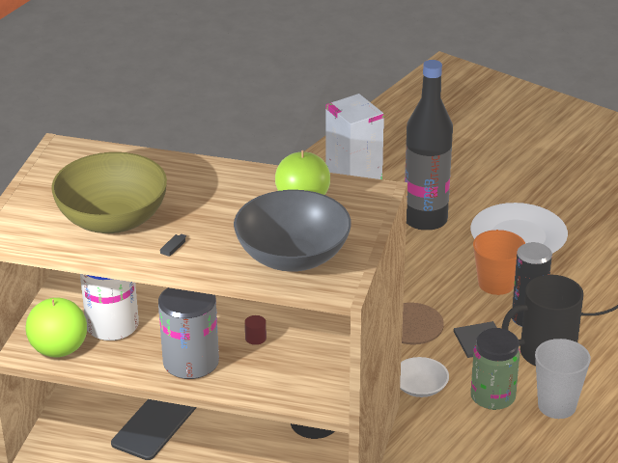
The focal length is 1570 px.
* **distance camera to the bowl at (109,191) (metres):** 2.05
* **range to the coaster at (420,323) (metres):** 2.46
* **the spot at pixel (577,218) observed depth (metres):** 2.69
* **the spot at pixel (341,120) vs the spot at pixel (144,174) nearer camera:** spot at pixel (144,174)
* **distance from camera to the spot at pixel (239,358) (metres):** 2.08
* **lens-to-cylinder at (255,330) distance (metres):** 2.09
* **camera-to-spot at pixel (238,427) distance (metres):** 2.25
* **measured depth of the spot at pixel (337,403) (metres):** 2.01
